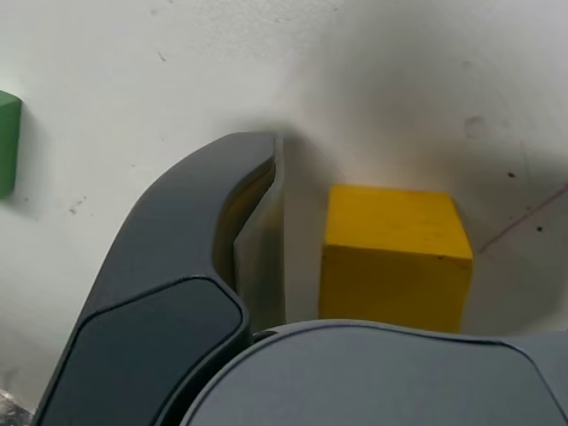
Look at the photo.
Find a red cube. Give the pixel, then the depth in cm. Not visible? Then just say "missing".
missing
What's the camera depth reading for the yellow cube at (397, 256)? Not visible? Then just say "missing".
about 12.2 cm
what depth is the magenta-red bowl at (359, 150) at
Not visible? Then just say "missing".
missing
